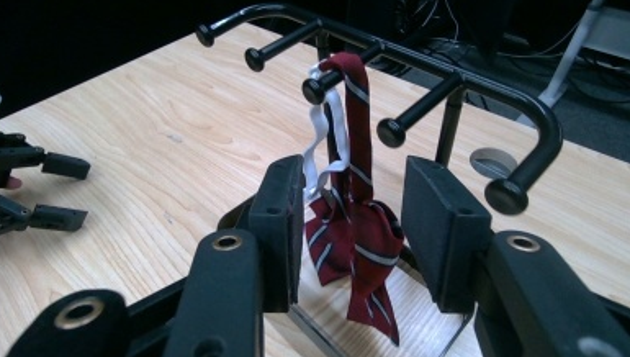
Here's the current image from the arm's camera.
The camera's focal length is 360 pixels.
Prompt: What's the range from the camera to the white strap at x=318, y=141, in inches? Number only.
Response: 8.8

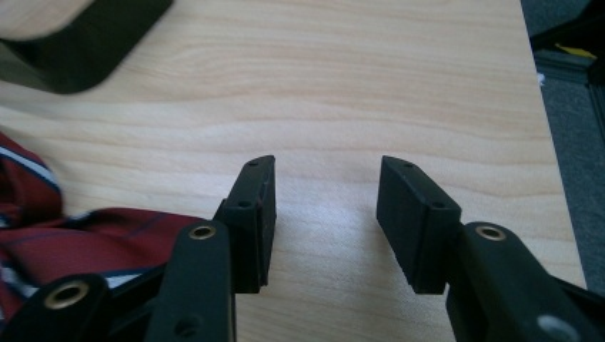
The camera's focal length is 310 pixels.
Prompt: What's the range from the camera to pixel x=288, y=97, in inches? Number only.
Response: 5.7

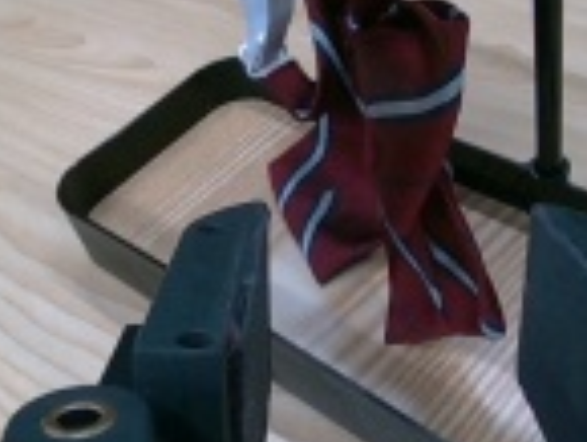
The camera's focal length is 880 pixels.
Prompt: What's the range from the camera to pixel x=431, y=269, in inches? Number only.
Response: 9.6

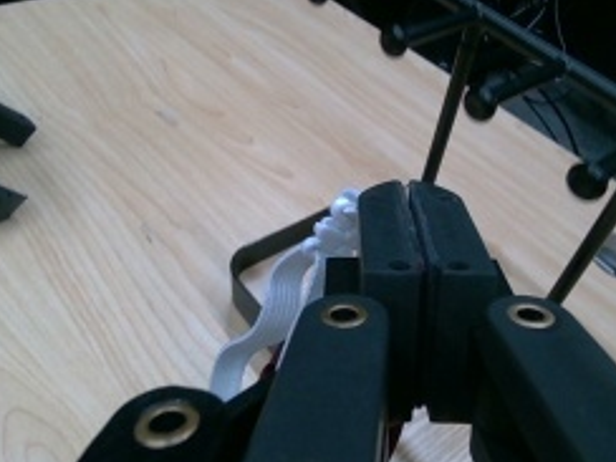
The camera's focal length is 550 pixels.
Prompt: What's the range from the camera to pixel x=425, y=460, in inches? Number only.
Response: 10.8

